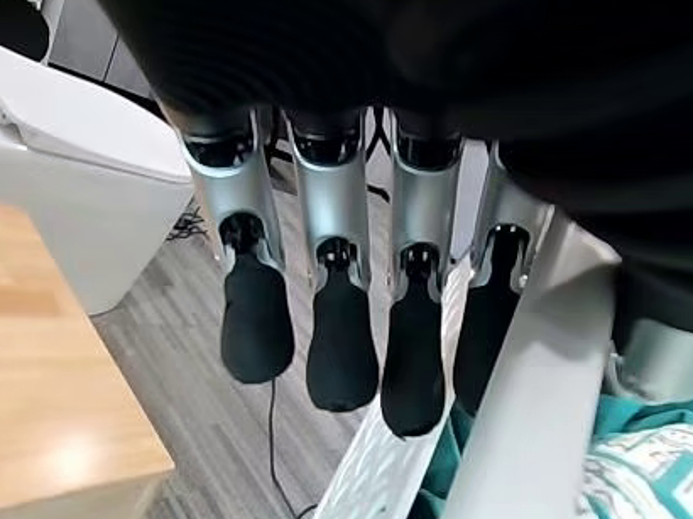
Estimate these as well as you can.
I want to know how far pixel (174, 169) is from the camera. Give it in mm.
Approx. 1011 millimeters.
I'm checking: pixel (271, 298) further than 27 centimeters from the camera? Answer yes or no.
No.
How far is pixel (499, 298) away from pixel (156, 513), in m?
Approx. 0.893 meters.
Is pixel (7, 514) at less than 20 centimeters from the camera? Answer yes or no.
No.
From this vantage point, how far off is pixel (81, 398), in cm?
Approx. 43.0 centimeters.
